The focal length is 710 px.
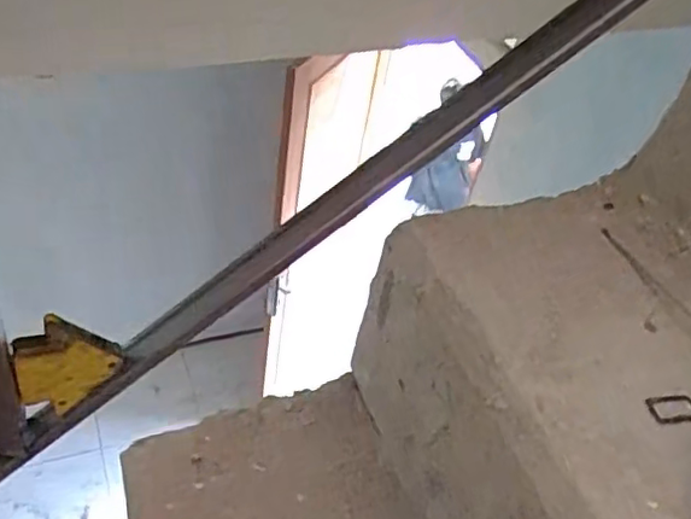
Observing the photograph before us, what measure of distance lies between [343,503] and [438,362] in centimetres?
18.3

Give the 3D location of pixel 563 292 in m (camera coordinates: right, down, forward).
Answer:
(0.170, 0.026, 0.563)

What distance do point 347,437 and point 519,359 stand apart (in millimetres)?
238

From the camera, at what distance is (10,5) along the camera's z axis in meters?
0.521

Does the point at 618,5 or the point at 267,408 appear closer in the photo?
the point at 618,5

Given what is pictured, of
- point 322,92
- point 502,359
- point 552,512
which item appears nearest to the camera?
point 552,512

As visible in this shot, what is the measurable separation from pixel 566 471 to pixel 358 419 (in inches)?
11.00

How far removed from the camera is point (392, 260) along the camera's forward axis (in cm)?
60.1

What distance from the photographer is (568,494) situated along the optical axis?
1.443 ft

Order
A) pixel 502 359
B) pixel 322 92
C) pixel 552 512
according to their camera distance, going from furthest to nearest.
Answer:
pixel 322 92, pixel 502 359, pixel 552 512

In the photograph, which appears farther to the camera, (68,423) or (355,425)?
(355,425)

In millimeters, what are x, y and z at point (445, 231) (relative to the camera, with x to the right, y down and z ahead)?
(81, -23, 580)

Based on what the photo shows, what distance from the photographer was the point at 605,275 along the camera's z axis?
1.913 ft

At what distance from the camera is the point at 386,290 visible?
62.7 centimetres

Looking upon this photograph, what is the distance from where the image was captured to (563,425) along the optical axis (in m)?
0.469

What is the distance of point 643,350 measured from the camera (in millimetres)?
531

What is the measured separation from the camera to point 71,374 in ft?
1.855

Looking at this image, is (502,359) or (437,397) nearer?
(502,359)

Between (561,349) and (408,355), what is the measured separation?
0.445ft

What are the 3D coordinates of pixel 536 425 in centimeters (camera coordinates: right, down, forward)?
(12.4, 10.8, 47.1)

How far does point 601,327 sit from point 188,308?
1.057 ft

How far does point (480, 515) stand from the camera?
53.6cm

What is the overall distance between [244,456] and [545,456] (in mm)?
309
